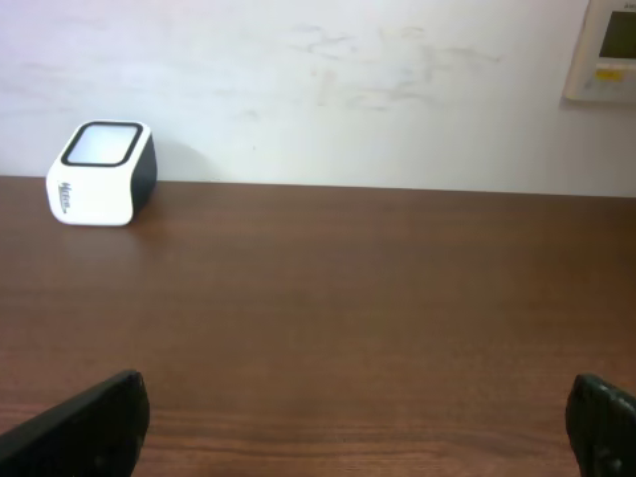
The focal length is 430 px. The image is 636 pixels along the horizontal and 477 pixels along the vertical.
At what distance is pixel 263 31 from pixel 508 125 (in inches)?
13.86

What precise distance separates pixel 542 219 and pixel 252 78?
429 mm

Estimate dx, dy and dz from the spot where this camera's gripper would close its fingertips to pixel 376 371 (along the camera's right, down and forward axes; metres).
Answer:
(0.037, 0.066, 0.228)

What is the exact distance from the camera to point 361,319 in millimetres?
373

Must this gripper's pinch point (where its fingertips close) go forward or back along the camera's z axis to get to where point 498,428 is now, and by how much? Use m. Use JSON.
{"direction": "forward", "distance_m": 0.183}

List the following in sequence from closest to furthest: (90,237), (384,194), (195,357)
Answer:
(195,357) < (90,237) < (384,194)

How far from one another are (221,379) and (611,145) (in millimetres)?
618

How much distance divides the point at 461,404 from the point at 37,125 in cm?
62.7

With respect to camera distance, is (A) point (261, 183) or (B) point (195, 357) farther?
(A) point (261, 183)

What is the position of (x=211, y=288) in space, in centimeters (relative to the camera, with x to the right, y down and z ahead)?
(-9.9, 4.7, 41.3)

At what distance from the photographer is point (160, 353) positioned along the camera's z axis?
339 millimetres

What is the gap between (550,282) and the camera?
42.6 cm

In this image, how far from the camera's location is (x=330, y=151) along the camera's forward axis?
2.002ft

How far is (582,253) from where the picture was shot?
479mm

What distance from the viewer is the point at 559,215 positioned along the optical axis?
572 mm

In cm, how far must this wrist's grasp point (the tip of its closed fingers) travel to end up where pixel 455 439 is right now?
21.7

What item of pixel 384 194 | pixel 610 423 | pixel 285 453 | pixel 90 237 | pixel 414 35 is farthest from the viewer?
pixel 384 194

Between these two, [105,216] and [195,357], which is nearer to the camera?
[195,357]

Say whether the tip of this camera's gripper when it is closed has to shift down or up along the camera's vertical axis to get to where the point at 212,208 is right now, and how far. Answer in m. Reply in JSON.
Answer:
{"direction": "up", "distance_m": 0.072}

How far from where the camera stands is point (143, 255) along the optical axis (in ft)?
1.520

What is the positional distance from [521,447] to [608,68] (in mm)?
521

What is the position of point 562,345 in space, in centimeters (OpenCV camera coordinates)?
(20.8, 9.1, 34.8)

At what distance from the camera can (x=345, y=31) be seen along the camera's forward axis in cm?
53.1

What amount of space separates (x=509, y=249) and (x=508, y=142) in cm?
19.5

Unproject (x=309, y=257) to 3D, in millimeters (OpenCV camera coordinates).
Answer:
(-8, 20, 462)

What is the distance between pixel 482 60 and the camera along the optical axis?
1.775 ft
